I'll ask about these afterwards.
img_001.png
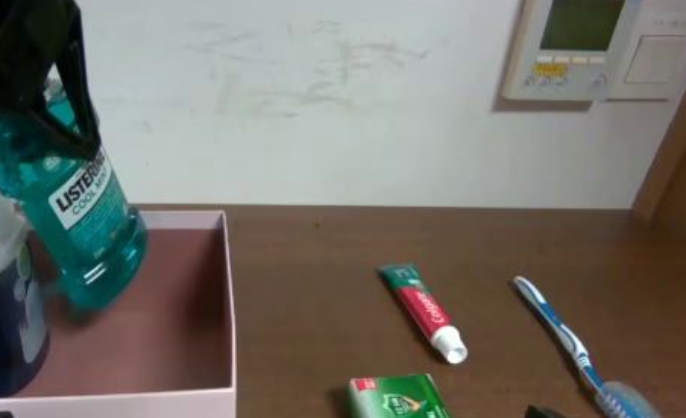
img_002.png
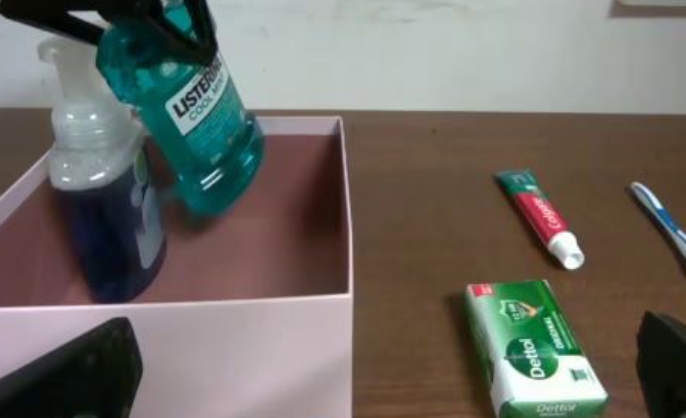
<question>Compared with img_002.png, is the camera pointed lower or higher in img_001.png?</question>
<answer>higher</answer>
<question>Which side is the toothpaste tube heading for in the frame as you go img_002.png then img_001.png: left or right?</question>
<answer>left</answer>
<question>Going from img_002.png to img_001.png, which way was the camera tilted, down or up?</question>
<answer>up</answer>
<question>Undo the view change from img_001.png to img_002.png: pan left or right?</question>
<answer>right</answer>
